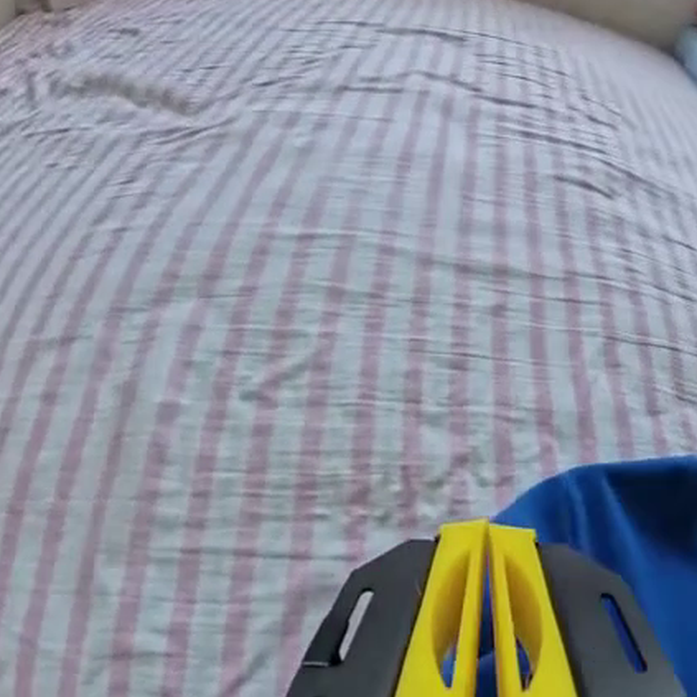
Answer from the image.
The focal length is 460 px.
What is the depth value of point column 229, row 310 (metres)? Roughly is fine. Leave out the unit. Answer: 0.57
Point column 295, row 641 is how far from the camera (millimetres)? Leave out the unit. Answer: 356
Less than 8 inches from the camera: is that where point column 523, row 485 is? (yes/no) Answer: no
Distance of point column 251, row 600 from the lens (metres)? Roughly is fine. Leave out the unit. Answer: 0.38
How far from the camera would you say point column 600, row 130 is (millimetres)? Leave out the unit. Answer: 932
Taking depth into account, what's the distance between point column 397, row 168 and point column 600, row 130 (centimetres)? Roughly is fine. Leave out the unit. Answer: 53
